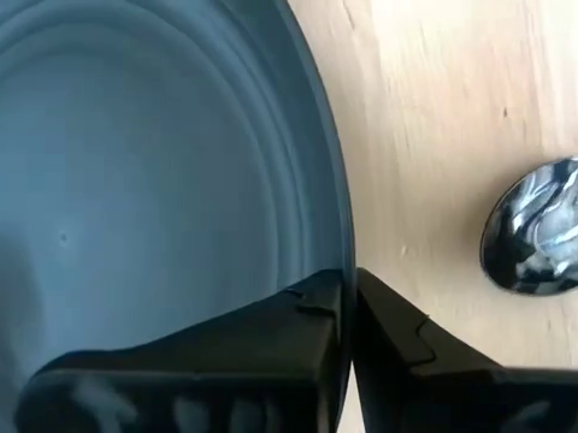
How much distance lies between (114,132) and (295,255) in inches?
3.49

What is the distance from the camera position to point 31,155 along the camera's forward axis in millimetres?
168

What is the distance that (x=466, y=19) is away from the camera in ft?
0.417

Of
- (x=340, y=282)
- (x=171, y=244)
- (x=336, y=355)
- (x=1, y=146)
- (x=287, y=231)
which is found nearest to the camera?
(x=336, y=355)

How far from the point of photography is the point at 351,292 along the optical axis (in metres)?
0.087

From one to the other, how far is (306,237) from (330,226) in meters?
0.011

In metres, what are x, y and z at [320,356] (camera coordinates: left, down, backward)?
(-0.005, 0.021, -0.057)

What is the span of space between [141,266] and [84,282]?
0.030 metres

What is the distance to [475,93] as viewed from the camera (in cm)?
12.9

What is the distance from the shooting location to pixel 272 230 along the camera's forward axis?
0.132m

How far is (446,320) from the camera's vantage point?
138 mm

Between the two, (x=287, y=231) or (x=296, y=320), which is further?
(x=287, y=231)

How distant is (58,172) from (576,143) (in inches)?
7.62

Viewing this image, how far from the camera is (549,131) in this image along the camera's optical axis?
0.124 meters

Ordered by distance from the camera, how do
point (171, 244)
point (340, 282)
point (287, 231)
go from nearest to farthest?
point (340, 282) < point (287, 231) < point (171, 244)

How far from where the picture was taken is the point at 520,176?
12.8 centimetres

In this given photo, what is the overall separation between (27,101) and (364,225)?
149mm

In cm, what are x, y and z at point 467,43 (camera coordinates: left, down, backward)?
(-6.0, -5.8, -12.8)

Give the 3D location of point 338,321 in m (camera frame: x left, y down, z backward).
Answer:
(-0.009, 0.020, -0.072)

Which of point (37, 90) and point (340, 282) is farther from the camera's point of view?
point (37, 90)

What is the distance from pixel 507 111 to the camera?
12.7 cm

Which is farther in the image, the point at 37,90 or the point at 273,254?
the point at 37,90

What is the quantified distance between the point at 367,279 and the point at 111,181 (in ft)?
0.373
